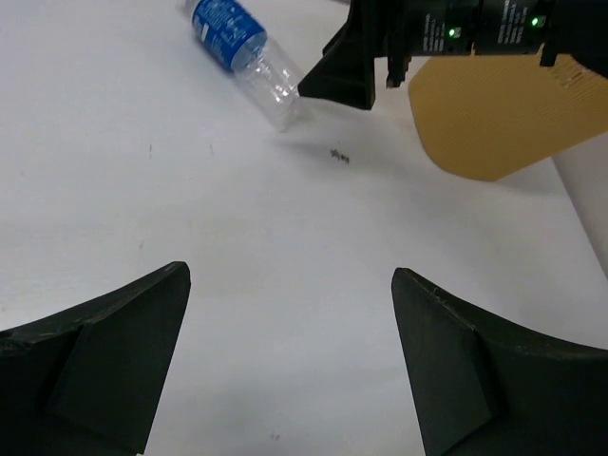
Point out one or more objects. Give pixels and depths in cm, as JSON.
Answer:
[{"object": "table", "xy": [290, 286], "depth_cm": 39.4}]

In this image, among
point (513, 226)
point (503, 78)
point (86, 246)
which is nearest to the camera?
point (86, 246)

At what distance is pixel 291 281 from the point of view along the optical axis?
39.7cm

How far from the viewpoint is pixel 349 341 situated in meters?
0.402

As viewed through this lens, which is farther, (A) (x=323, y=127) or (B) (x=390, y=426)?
(A) (x=323, y=127)

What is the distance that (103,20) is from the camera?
408 mm

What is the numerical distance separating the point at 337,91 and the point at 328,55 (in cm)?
3.4

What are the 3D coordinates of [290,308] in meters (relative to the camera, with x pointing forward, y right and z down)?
(0.385, -0.014, 0.079)

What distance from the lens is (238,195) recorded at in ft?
1.331

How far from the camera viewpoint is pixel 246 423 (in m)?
0.327

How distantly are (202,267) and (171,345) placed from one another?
23.3cm

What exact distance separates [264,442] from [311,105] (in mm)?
401

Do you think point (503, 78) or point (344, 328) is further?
point (503, 78)

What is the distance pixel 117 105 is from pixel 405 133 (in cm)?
40.1

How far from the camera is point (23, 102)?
0.339m

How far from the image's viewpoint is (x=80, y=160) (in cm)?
34.3

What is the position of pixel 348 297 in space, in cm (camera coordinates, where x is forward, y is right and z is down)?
(42.1, 5.0, 7.5)

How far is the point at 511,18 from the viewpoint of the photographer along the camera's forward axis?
0.276 m
